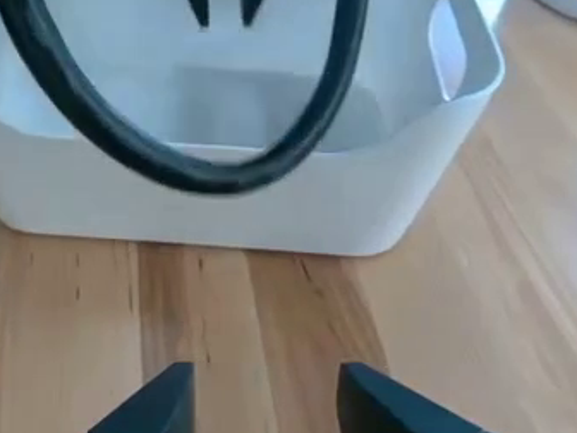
Prompt: How far do I need to slide sideways to line up with the white bin seen at (x=213, y=86) (m)?
Response: left: 0.016 meters

Prompt: How far must the jaws travel forward to reach the level of the white bin seen at (x=213, y=86) (m)?
Response: 0.216 meters

